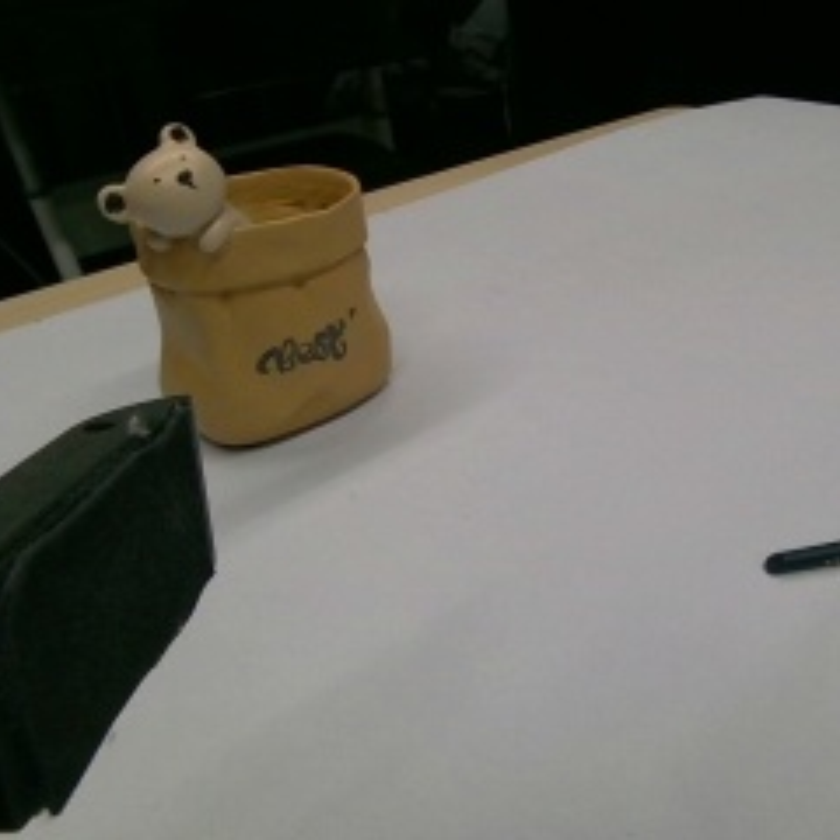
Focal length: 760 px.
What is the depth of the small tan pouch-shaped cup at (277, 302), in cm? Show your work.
True size ≈ 6.9 cm
Edges: (164, 326), (369, 284)
Size in the image = √((369 − 164)² + (326 − 284)²) = 209 px
Distance from the camera = focal length × true size ÷ size in the image = 760 × 6.9 ÷ 209 = 25.1 cm
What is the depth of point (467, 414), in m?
0.281
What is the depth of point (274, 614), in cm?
20.5
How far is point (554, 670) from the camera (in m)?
0.186
